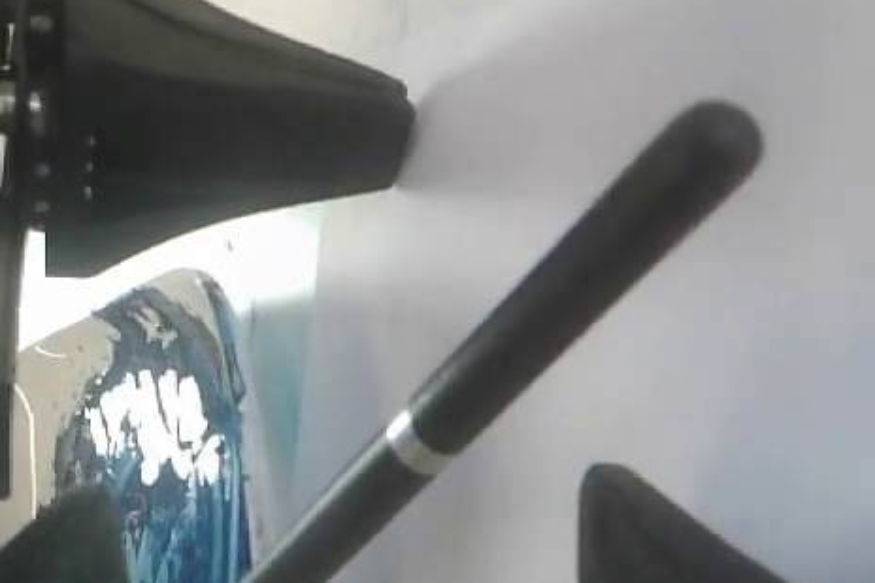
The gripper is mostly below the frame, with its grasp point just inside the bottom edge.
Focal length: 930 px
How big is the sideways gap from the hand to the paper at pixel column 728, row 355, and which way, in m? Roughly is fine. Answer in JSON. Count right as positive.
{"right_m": 0.05}
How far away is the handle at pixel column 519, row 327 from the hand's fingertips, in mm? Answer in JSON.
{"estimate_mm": 39}
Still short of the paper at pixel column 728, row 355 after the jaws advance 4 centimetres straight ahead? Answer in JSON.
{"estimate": false}
